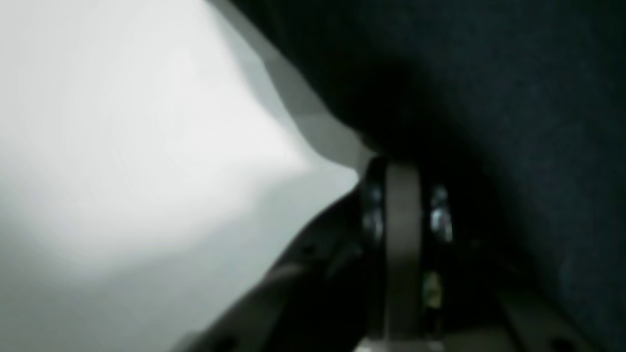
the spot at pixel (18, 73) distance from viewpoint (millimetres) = 135
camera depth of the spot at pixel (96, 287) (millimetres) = 126
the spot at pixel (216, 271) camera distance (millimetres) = 126
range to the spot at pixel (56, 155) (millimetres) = 132
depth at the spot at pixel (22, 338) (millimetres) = 126
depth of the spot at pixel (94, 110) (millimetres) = 133
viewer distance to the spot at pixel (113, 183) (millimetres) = 130
